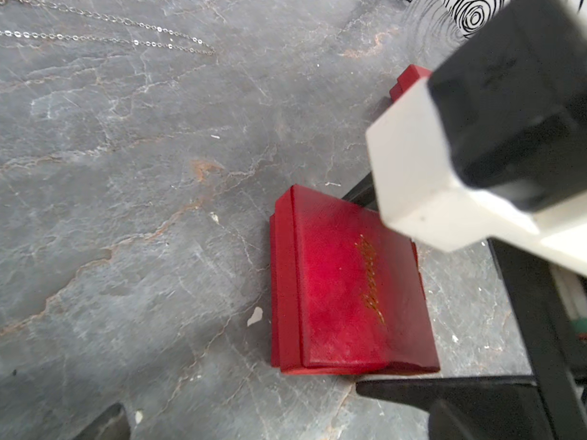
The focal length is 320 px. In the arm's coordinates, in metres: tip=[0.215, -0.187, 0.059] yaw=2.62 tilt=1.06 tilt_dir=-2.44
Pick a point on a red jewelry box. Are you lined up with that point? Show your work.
Red jewelry box: pixel (349, 307)
Spot straight below the gripper: (210, 413)
Gap right in the image ≈ 0.049 m
Gap up in the image ≈ 0.041 m
Image right, in the arm's axes = (cos(yaw), sin(yaw)) = (cos(2.62), sin(2.62)) = (-0.867, 0.498)
Image up, in the arm's axes = (-sin(yaw), cos(yaw)) = (-0.498, -0.867)
Move = gap right × image right + gap up × image up = 0.049 × (-0.867, 0.498) + 0.041 × (-0.498, -0.867) = (-0.063, -0.011) m
Goal = tip + move = (0.215, -0.187) + (-0.063, -0.011) = (0.152, -0.198) m
Distance to move = √((-0.063)² + (-0.011)²) = 0.064 m
Lined up (within 0.02 m)? 0.064 ≥ 0.02, so no
